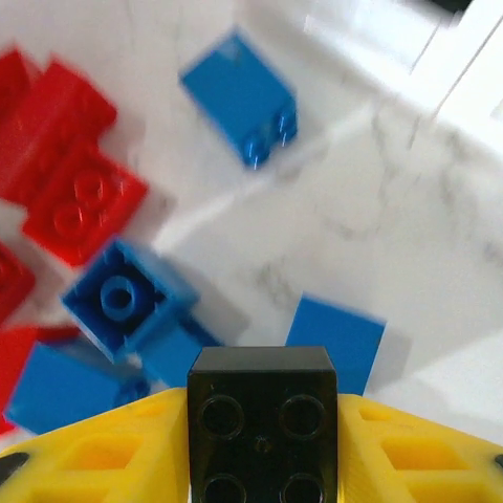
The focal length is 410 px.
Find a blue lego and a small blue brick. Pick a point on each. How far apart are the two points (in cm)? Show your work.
Blue lego: pixel (232, 84), depth ≈ 16.2 cm
Small blue brick: pixel (68, 385), depth ≈ 15.7 cm
Gap in the image plane ≈ 13.3 cm
Depth gap = 16.2 - 15.7 = 0.5 cm
Straight-line distance = √(gap in the image plane² + depth gap²) = √(13.3² + 0.5²) = 13.3 cm
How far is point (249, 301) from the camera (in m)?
0.18
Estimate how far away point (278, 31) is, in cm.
19.5
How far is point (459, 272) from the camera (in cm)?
17.5
